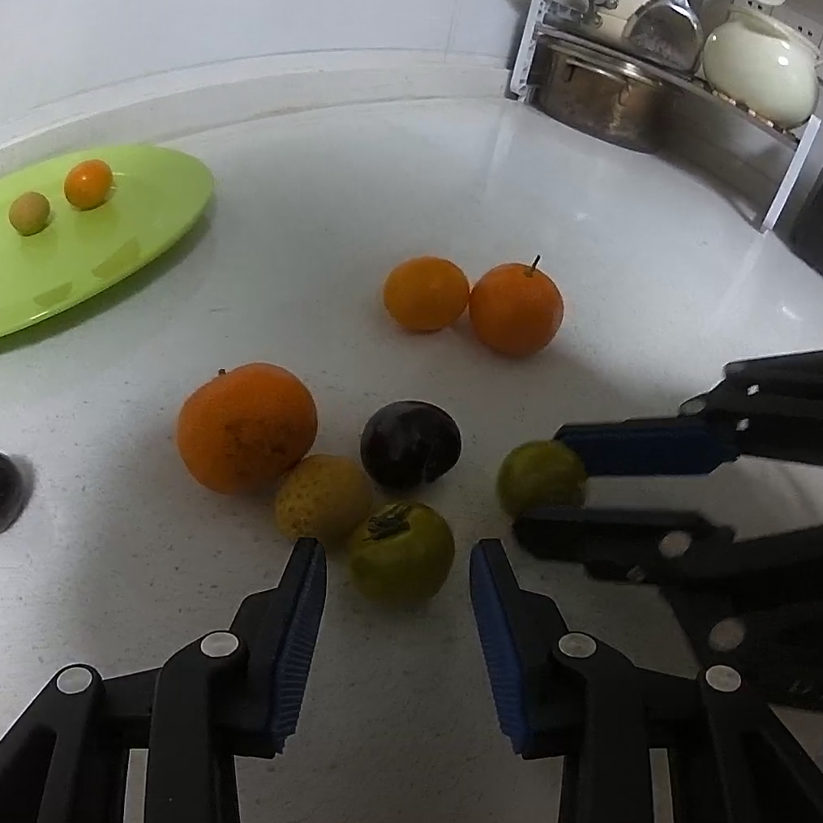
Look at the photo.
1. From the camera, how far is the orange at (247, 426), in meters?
About 0.13 meters from the camera.
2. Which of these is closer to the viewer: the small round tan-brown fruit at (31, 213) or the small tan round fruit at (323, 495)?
Looks like the small tan round fruit.
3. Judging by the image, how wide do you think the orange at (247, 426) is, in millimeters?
Maybe 41 millimeters.
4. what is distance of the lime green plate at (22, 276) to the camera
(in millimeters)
I'd estimate 201 millimeters.
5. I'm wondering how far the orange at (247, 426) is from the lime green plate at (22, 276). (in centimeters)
Roughly 19 centimeters.
